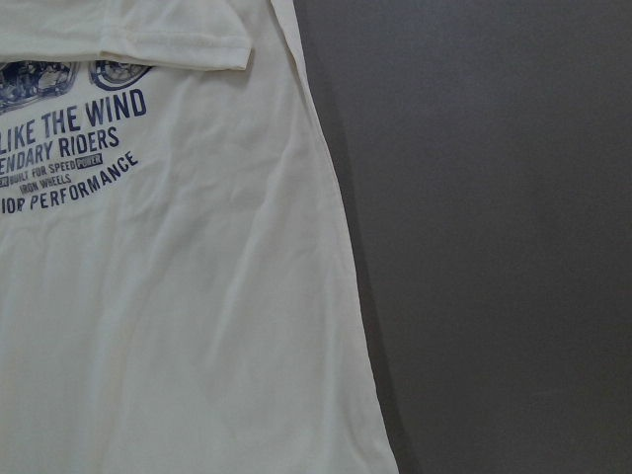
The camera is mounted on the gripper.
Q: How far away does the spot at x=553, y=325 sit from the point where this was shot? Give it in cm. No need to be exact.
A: 23
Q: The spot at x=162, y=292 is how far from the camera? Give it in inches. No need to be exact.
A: 11
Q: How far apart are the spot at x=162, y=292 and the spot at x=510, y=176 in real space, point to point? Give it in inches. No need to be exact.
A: 8
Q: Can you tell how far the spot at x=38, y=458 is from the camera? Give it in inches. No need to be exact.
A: 11
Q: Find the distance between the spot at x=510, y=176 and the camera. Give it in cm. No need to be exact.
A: 25
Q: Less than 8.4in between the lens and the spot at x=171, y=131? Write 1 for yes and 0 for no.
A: 0
